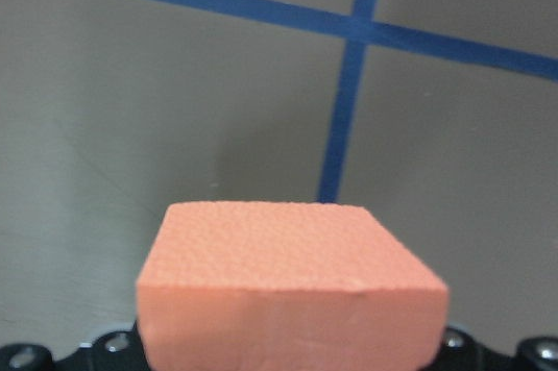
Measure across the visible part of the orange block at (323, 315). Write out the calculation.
Actual size ≈ 6.2 cm
Opposite edges: (138, 315), (445, 315)
Size in pixels = 445 − 138 = 307 px
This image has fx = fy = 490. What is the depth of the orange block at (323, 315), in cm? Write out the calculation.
Distance from the camera = focal length × actual size ÷ size in pixels = 490 × 6.2 ÷ 307 = 9.9 cm
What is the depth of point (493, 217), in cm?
22.7
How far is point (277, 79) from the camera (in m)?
0.216
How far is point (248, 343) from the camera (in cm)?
10.1
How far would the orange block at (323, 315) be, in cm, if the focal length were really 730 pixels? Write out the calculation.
Distance from the camera = focal length × actual size ÷ size in pixels = 730 × 6.2 ÷ 307 = 14.7 cm
